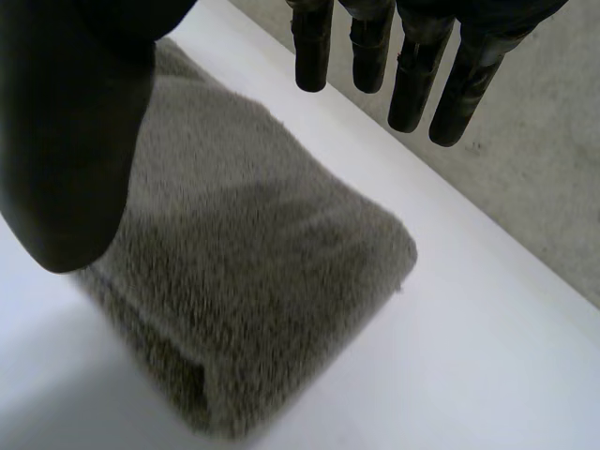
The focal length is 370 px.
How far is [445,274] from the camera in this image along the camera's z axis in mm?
347

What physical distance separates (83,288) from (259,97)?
1.108 feet

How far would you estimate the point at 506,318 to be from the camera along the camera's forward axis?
34.9 centimetres

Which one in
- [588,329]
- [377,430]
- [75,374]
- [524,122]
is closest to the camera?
[75,374]

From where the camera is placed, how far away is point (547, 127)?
0.548 meters

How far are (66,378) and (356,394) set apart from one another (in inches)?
5.22

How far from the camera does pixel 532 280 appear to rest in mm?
479

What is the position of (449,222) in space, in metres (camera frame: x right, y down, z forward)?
(0.194, 0.001, 0.469)

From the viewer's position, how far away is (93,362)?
136 mm

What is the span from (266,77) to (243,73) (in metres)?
0.051

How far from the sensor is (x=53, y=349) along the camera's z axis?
0.434 feet

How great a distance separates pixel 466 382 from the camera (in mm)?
246

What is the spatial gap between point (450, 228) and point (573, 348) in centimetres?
17.6

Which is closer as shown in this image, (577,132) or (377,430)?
(377,430)

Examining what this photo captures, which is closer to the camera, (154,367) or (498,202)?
(154,367)

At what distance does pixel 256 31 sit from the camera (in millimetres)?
718

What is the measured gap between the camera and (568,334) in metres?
0.410

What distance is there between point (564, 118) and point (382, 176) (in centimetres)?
31.0

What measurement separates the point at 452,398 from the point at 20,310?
232 millimetres

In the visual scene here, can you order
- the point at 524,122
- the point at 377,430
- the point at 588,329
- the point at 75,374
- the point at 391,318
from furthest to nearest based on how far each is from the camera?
the point at 524,122 > the point at 588,329 > the point at 391,318 > the point at 377,430 > the point at 75,374

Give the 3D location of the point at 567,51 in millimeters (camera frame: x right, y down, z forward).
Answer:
(383, -241, 517)

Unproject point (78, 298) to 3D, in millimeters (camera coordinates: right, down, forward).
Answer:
(-90, 32, 151)

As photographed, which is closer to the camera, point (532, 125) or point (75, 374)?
point (75, 374)
